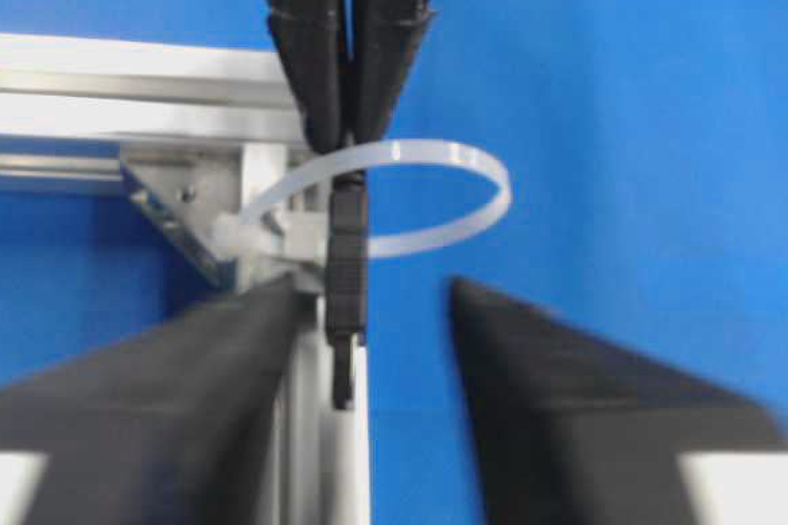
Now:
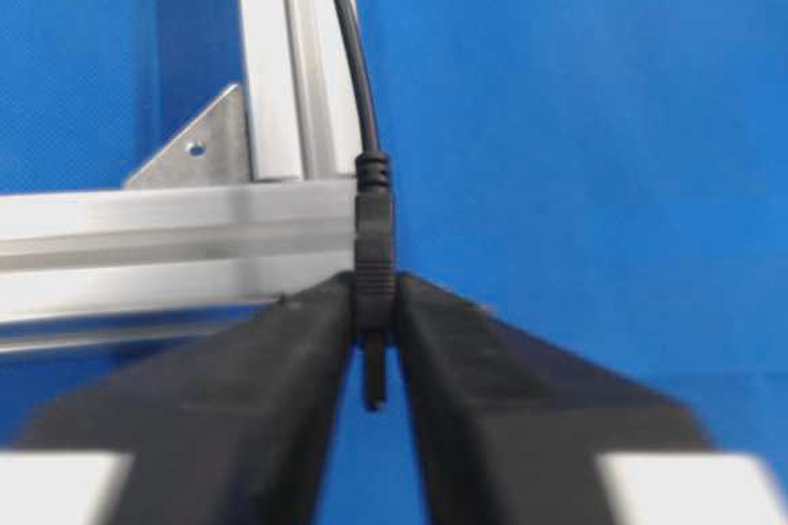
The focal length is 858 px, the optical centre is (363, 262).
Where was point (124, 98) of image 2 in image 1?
out of view
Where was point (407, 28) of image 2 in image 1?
out of view
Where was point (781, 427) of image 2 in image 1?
out of view
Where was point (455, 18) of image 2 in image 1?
out of view
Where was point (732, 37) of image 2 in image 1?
out of view
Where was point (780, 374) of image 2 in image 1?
out of view
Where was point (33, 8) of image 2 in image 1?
out of view
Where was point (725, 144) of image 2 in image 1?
out of view
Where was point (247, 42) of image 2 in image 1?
out of view
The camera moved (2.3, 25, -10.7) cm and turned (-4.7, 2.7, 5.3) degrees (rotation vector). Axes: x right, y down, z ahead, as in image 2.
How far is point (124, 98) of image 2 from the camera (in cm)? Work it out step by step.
Same point in image 1: out of view, so can't triangulate
Estimated depth: about 23.2 cm
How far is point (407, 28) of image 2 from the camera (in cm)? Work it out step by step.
Same point in image 1: out of view, so can't triangulate
Estimated depth: about 25.5 cm
